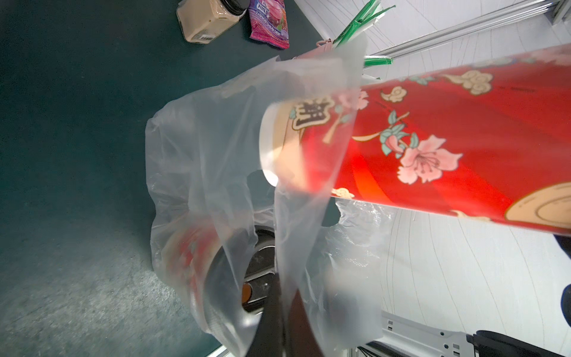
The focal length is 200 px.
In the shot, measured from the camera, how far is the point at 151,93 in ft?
0.840

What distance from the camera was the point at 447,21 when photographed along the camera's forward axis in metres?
0.569

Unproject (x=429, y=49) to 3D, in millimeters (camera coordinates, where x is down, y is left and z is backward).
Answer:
(-380, -482, -652)

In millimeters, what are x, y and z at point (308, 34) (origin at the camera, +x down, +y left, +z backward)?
(-373, -74, -573)

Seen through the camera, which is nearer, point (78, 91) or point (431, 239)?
point (78, 91)

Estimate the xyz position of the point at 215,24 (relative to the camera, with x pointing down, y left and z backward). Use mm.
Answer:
(-185, 89, -264)

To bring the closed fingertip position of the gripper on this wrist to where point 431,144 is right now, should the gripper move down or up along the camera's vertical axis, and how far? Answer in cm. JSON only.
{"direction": "up", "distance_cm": 5.9}

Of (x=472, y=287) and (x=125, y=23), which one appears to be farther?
(x=472, y=287)

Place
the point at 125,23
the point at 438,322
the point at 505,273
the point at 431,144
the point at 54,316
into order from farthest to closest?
the point at 438,322, the point at 505,273, the point at 125,23, the point at 54,316, the point at 431,144

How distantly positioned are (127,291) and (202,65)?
30.4cm

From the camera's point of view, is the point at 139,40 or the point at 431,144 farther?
the point at 139,40

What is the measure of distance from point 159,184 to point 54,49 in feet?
0.501

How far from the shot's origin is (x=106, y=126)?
0.220m

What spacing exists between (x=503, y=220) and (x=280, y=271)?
80 mm

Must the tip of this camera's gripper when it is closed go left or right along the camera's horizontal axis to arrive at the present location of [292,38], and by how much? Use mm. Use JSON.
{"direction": "right", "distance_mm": 25}

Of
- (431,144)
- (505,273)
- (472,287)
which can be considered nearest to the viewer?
(431,144)

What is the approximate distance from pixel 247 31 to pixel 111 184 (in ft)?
1.115

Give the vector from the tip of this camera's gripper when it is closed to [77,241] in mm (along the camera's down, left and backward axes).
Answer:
(14, 207, -106)

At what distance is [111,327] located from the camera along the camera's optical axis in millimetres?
221

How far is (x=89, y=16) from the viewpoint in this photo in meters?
0.210

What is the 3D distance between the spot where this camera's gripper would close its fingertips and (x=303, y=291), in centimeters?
14.2

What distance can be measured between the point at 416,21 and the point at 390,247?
0.677m

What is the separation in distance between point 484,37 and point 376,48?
0.933 ft

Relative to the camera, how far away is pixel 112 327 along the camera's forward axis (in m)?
0.222

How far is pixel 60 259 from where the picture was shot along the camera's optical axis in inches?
7.55

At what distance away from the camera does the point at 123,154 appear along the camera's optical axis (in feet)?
0.763

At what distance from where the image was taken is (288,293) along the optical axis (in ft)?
0.259
